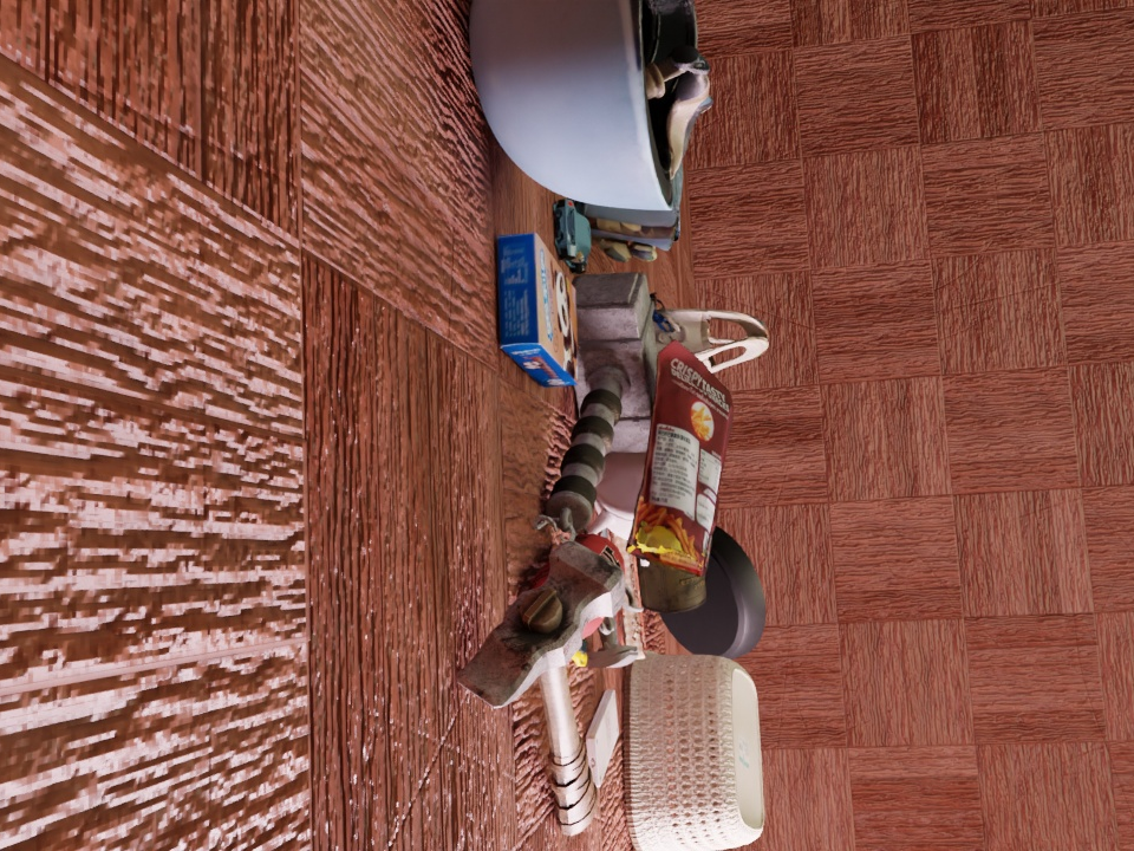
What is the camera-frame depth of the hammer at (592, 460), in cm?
99.7
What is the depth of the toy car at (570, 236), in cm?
109.5
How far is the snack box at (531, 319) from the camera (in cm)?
87.1
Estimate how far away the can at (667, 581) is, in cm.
146.4
